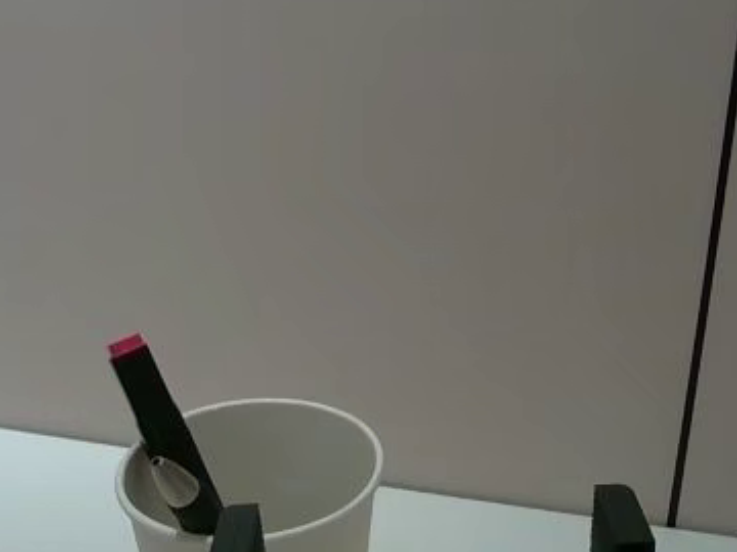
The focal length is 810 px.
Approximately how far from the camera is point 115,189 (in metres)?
0.439

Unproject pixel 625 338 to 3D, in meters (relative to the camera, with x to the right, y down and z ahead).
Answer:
(0.126, 0.030, 0.388)

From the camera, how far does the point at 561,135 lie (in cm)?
36.3

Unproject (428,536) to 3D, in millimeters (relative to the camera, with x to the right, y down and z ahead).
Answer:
(31, 131, 404)

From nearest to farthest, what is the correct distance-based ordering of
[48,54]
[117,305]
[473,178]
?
1. [473,178]
2. [48,54]
3. [117,305]

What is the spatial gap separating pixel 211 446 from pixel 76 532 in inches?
6.41

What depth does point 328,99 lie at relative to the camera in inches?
15.27

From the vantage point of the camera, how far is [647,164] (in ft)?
1.169

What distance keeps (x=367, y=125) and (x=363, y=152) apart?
0.52 inches

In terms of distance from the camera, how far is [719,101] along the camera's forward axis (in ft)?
1.110

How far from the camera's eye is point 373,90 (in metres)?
0.380

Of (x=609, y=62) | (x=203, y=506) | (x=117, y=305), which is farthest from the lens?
(x=117, y=305)

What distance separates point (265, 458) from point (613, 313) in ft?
0.599

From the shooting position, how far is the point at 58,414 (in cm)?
50.4

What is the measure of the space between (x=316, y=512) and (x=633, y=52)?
0.233 meters

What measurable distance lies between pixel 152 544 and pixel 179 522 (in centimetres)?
3.7

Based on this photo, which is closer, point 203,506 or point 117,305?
point 203,506

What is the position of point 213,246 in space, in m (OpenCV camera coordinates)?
(-0.082, -0.016, 0.435)

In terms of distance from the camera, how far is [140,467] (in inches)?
11.04

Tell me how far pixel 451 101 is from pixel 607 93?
70mm

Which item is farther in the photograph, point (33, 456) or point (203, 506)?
point (33, 456)

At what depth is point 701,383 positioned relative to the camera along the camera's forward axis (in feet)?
1.264

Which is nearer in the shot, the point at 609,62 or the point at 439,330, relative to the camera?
the point at 609,62
